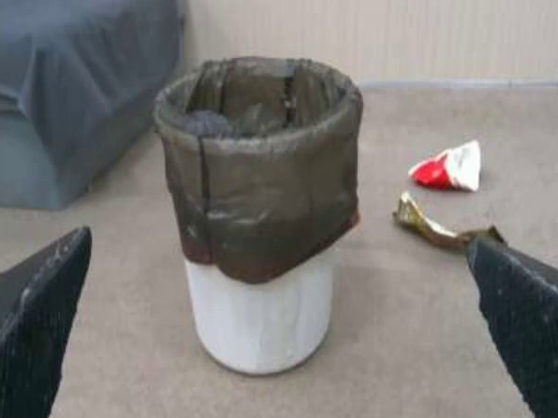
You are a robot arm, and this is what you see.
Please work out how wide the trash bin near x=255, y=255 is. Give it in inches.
It measures about 9 inches.
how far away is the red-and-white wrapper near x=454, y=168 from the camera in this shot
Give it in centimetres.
Depth: 92 centimetres.
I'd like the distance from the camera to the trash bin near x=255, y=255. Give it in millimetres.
Its depth is about 496 millimetres.
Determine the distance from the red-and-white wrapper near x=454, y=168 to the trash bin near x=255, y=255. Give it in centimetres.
About 61 centimetres.
